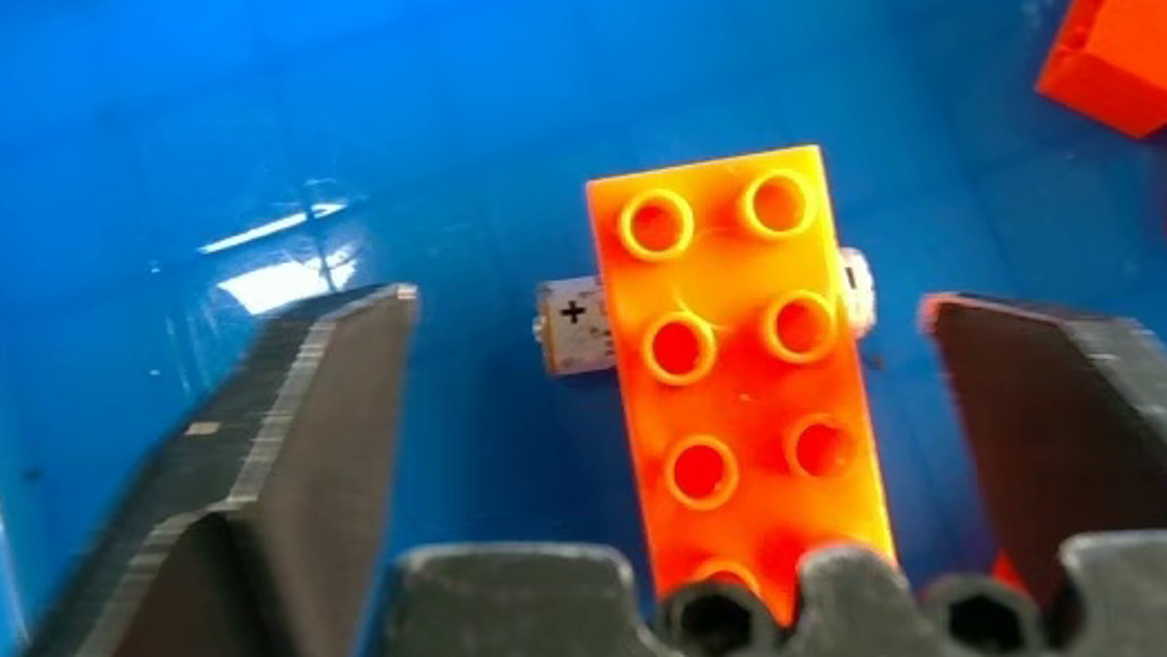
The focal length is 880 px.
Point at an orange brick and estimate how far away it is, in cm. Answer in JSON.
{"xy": [744, 366], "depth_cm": 10.4}
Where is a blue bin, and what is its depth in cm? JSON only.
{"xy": [110, 30], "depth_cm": 14.0}
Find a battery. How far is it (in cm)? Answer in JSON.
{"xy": [571, 326], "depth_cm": 12.6}
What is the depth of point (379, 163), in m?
0.137
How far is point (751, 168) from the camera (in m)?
0.108
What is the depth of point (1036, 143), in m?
0.138
